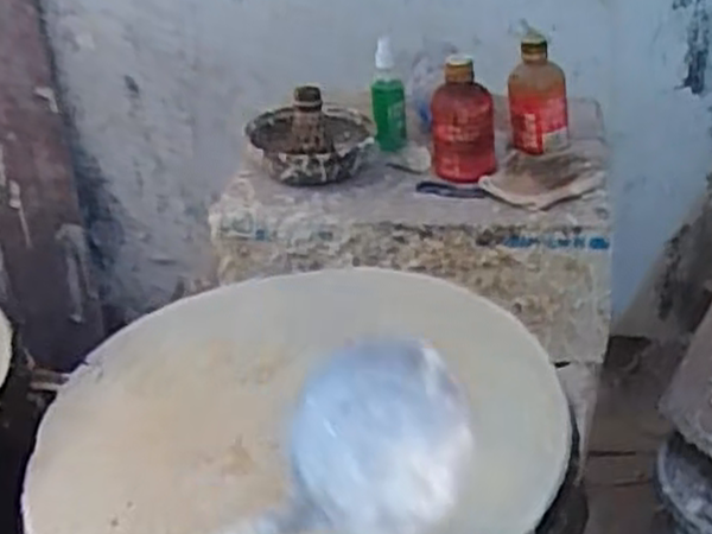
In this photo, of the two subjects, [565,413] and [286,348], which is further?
[286,348]

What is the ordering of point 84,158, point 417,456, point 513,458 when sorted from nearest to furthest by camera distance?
point 417,456 → point 513,458 → point 84,158

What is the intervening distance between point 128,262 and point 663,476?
1.137 m

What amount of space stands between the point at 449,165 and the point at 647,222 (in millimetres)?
817

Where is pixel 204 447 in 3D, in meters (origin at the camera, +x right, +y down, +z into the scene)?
(-0.104, 0.129, 0.711)

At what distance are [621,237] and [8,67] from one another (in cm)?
114.4

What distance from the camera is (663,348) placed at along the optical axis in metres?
1.824

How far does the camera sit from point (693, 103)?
1.546 meters

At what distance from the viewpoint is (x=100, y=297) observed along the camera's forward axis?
1.993 meters

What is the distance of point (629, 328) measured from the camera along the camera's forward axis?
6.123 ft

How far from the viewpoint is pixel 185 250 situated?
193.5 cm

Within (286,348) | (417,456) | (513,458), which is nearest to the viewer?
(417,456)

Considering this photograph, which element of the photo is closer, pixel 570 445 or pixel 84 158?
pixel 570 445

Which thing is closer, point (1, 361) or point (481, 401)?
point (481, 401)

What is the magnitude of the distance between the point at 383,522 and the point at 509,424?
0.842 ft

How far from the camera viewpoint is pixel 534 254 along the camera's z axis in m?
0.989

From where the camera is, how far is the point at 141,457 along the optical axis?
0.716 metres

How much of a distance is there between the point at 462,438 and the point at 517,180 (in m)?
0.647

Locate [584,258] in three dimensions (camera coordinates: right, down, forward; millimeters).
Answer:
(245, -9, 983)

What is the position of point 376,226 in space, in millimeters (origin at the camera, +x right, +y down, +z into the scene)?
(25, -44, 1011)

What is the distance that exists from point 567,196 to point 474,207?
10.4 centimetres

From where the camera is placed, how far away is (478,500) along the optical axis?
0.646 m

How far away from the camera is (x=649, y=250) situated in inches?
69.65
